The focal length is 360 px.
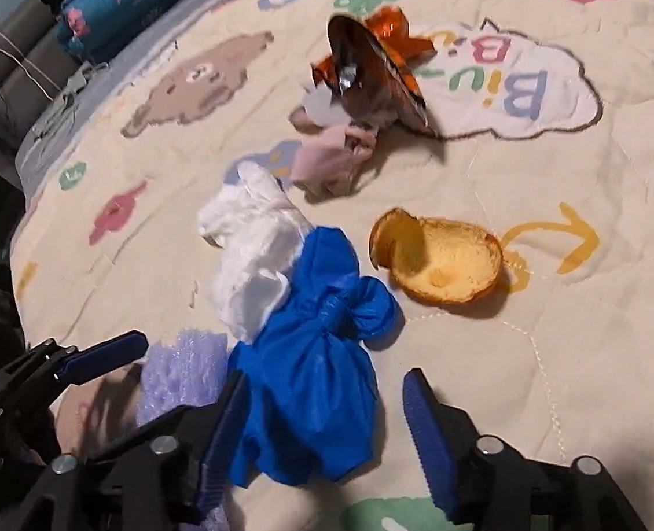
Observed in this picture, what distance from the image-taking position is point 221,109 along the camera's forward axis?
32.3cm

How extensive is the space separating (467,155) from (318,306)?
0.12 meters

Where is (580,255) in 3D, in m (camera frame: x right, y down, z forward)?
(0.111, -0.006, 0.127)

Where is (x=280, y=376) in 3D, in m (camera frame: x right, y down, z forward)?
(-0.017, 0.042, 0.130)

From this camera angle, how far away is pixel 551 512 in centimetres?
5.7

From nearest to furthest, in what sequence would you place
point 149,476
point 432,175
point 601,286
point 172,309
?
point 149,476 < point 601,286 < point 432,175 < point 172,309

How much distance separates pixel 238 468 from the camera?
0.446ft

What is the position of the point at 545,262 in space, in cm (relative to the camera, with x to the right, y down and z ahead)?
(9.5, -0.3, 13.4)

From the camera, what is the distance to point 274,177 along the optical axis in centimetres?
23.6

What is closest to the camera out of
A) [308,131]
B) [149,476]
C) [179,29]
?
[149,476]

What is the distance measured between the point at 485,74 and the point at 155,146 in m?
0.33

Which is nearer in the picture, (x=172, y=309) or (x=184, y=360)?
(x=184, y=360)

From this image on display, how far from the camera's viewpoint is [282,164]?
0.794ft

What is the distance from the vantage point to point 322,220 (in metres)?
0.20

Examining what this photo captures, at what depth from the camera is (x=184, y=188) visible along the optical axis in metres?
0.28

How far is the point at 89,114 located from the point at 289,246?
0.95 meters

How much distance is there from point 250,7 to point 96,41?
103.1cm

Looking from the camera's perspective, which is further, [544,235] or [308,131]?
[308,131]

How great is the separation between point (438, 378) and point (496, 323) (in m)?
0.03

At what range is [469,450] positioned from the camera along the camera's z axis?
74mm

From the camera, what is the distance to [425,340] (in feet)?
0.47

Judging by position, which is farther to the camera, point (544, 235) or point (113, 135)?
point (113, 135)

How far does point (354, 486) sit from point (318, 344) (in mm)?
61
